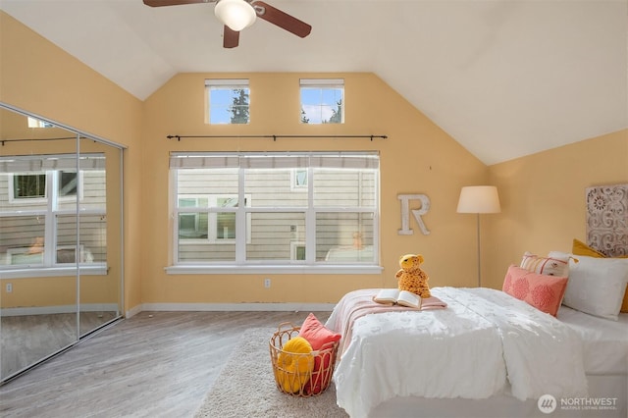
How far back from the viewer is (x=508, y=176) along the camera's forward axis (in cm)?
340

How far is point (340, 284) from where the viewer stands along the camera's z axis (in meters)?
3.79

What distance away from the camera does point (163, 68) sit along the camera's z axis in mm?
3582

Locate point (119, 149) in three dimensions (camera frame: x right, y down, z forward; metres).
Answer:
(-2.30, -0.70, 3.52)

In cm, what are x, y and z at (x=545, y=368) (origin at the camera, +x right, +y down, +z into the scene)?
(124, 85, 159)

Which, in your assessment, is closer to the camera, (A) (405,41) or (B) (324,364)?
(B) (324,364)

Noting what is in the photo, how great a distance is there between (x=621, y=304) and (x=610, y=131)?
1291 mm

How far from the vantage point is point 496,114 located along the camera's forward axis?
115 inches

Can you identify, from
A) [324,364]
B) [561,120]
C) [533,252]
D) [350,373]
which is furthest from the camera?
[533,252]

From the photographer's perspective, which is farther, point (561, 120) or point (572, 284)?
point (561, 120)

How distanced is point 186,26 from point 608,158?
385cm

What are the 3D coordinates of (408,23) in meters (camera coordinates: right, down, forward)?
(0.83, -1.64, 2.62)

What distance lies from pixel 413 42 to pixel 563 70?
1.22 meters

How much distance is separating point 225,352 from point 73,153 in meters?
2.32

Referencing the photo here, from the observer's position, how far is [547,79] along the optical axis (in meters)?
2.28

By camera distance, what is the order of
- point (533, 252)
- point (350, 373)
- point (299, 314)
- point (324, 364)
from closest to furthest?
point (350, 373) → point (324, 364) → point (533, 252) → point (299, 314)

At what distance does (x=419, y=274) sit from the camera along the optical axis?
2293 millimetres

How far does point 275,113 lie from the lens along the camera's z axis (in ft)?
12.5

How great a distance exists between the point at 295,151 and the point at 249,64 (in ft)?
3.86

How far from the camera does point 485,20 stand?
219 centimetres

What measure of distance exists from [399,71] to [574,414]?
3.22 metres

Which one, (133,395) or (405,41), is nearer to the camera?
(133,395)

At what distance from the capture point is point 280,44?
3230mm
